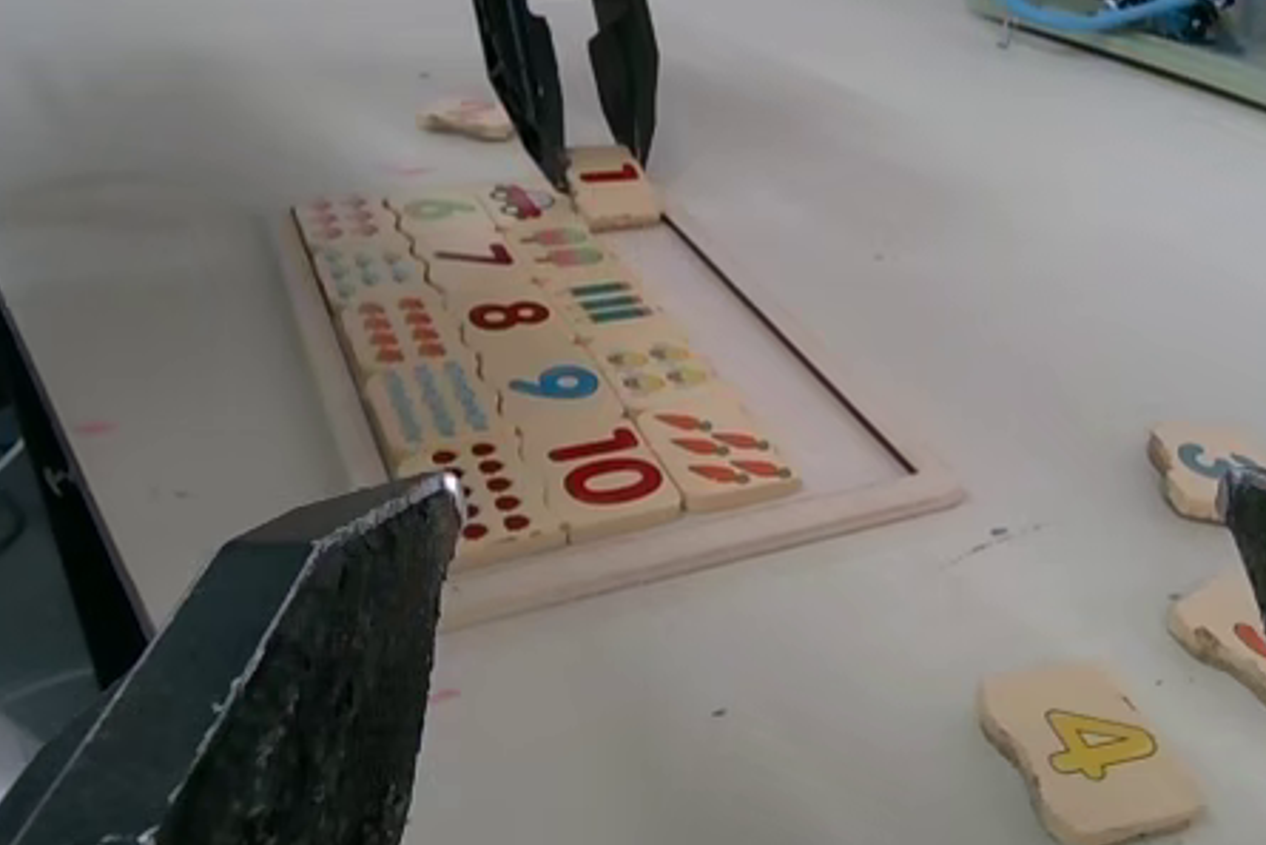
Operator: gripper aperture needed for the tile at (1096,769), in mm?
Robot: 35
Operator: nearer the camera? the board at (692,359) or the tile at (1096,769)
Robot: tile
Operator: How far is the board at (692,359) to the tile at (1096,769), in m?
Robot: 0.145
